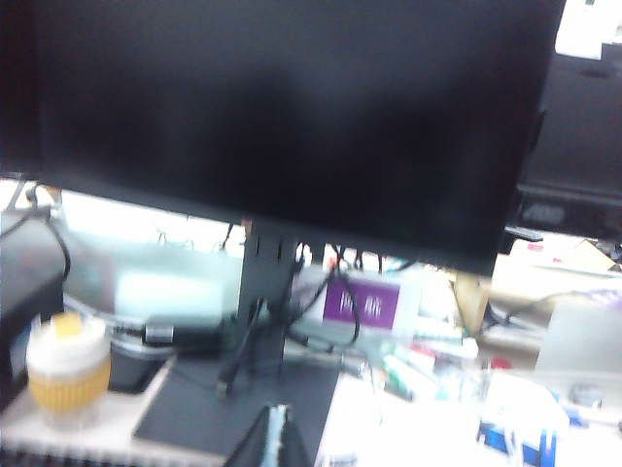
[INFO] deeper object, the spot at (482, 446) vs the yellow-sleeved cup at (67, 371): the spot at (482, 446)
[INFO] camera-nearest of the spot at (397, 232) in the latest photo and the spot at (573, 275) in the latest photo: the spot at (397, 232) in the latest photo
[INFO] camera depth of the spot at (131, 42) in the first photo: 486 millimeters
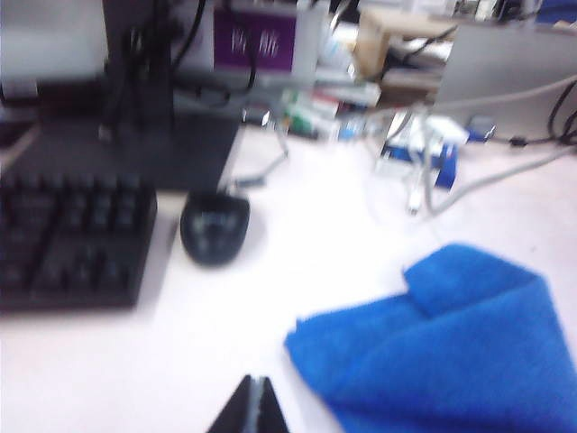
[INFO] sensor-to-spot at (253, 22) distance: 552 millimeters
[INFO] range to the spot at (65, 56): 570 millimeters
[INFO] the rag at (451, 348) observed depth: 252 millimeters
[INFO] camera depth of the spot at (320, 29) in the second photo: 571 millimeters
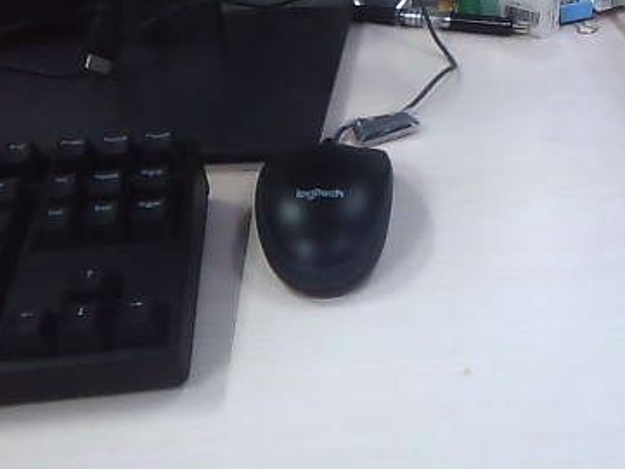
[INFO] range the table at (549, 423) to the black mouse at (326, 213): 122 millimeters
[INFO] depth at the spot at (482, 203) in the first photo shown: 440 millimeters
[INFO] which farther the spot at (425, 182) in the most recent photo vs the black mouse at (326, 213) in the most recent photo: the spot at (425, 182) in the most recent photo
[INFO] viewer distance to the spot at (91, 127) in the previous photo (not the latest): 526 millimeters
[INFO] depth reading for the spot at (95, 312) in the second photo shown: 302 millimeters
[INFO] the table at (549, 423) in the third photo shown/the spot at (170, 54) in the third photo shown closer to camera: the table at (549, 423) in the third photo shown
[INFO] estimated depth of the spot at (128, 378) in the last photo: 282 millimeters
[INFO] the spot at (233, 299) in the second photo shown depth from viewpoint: 327 millimeters
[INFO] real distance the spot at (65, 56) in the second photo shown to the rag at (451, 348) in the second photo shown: 605 millimeters
